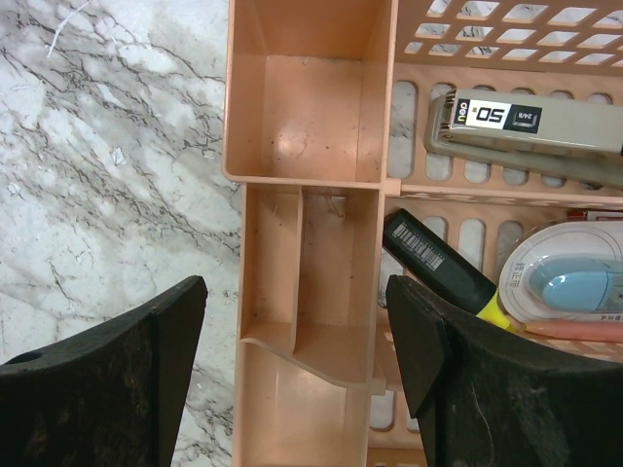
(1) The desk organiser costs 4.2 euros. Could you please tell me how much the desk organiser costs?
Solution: The desk organiser costs 4.2 euros.
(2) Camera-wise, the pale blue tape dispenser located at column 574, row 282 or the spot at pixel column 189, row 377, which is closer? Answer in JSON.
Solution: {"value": "spot at pixel column 189, row 377"}
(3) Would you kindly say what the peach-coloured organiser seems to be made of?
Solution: It seems to be made of plastic.
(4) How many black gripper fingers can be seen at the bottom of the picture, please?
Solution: There are two black gripper fingers.
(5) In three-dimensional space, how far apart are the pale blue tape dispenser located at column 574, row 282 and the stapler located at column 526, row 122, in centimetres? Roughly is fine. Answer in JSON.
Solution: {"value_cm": 9}
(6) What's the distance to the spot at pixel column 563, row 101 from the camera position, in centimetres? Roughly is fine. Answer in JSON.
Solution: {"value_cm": 18}
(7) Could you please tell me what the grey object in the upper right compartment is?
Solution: A stapler
